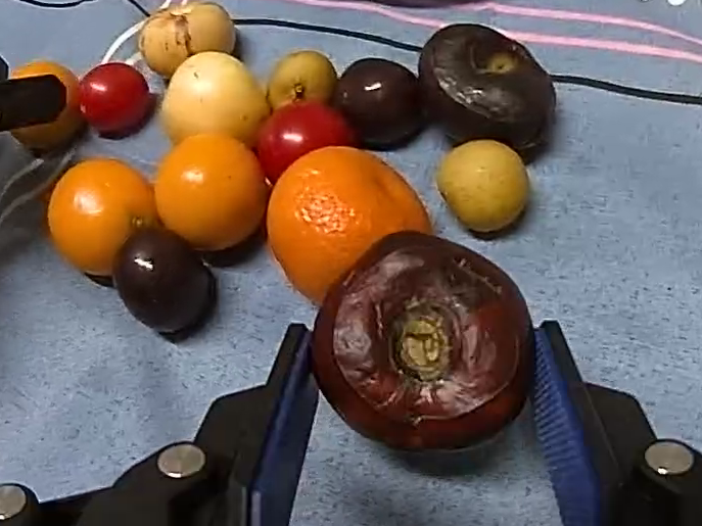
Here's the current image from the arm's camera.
- Scanning the photo from top to bottom, which of the pale yellow fruit at [484, 185] or the dark purple fruit at [376, 93] would you reach last?
- The pale yellow fruit
- Would a gripper moving from the pale yellow fruit at [484, 185] to the orange fruit at [336, 199] need to go rightward in the frame?
- No
- If the orange fruit at [336, 199] is dragged toward the pale yellow fruit at [484, 185], which side of the orange fruit at [336, 199] trails, right or left?
- Left
- Looking from the bottom of the picture upward, is the pale yellow fruit at [484, 185] seen later than the dark purple fruit at [376, 93]?
- No
